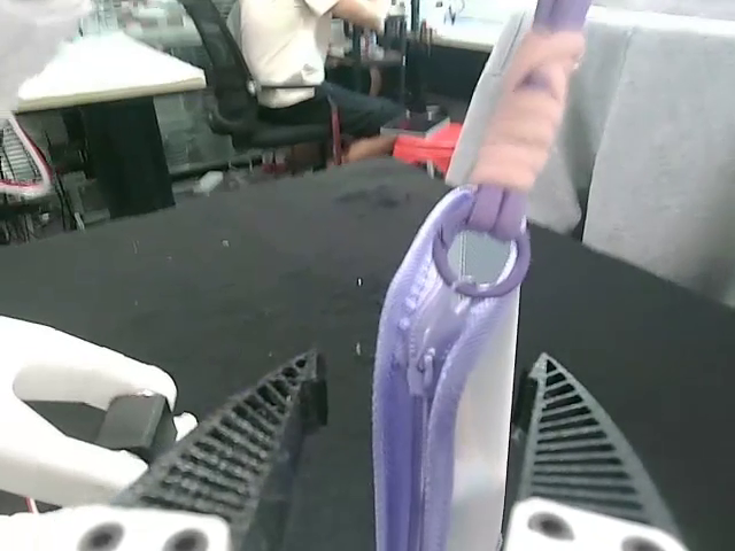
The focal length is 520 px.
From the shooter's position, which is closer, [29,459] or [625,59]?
[29,459]

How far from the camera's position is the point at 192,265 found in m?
0.535

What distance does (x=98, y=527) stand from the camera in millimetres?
73

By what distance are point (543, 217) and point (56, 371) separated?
0.588 m

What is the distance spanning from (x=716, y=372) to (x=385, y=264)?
0.290 metres

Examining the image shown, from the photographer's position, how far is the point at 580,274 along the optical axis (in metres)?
0.507

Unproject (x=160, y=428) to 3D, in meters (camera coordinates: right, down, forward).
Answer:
(-0.081, 0.064, 0.212)

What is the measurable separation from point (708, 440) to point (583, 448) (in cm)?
32.7

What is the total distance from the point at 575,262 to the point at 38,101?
3.821 feet

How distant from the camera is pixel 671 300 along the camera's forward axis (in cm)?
47.1

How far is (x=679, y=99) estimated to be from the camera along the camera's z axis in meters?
0.524

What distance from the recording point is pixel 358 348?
0.427m

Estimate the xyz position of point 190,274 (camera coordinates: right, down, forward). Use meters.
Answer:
(-0.171, 0.005, 0.523)

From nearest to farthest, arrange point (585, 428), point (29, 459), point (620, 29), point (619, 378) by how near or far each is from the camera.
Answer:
point (585, 428) < point (29, 459) < point (619, 378) < point (620, 29)

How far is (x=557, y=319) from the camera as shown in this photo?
1.479 ft

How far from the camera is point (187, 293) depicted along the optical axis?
0.496 m

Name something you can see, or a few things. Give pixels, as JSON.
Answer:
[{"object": "ring", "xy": [482, 246]}, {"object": "pouch", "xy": [442, 392]}]

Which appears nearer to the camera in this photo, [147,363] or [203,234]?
[147,363]
